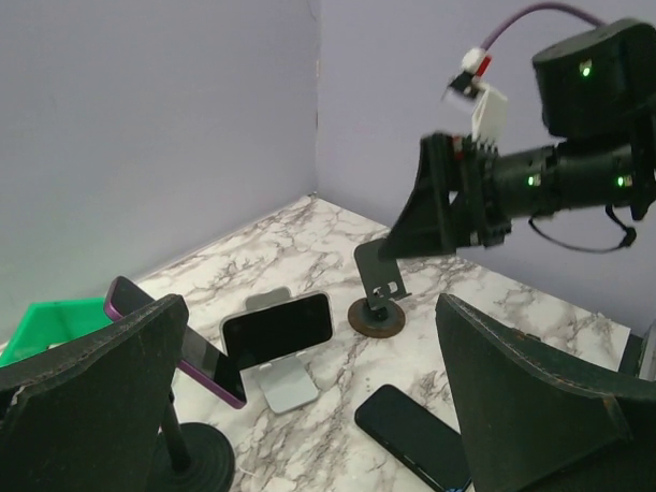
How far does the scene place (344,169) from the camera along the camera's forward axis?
99.9 centimetres

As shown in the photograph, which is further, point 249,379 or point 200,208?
point 200,208

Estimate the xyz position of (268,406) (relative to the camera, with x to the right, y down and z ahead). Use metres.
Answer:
(-0.077, 0.209, 0.543)

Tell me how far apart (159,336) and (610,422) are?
0.112 m

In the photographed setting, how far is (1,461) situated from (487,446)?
9.8 centimetres

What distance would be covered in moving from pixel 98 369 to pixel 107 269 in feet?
2.278

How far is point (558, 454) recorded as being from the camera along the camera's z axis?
70 millimetres

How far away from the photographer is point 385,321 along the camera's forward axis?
0.672 metres

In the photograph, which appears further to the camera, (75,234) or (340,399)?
(75,234)

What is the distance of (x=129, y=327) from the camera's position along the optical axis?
0.358 ft

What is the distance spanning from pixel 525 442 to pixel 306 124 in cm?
93.9

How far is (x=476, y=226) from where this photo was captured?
13.86 inches

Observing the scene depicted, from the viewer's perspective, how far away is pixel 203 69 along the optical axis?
704mm

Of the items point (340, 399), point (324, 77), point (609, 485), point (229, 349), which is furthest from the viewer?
point (324, 77)

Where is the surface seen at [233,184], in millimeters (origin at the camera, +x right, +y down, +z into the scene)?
(-192, -125, 857)

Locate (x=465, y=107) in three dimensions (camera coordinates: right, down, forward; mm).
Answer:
(123, -123, 375)

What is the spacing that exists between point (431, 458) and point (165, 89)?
648mm

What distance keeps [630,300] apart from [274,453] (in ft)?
2.082

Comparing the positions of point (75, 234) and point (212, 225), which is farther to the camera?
point (212, 225)

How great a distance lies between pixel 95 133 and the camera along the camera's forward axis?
1.991 ft

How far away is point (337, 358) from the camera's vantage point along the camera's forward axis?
2.022ft

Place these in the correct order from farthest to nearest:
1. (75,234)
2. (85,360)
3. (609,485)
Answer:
1. (75,234)
2. (85,360)
3. (609,485)

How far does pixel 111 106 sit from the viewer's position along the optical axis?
2.001 feet
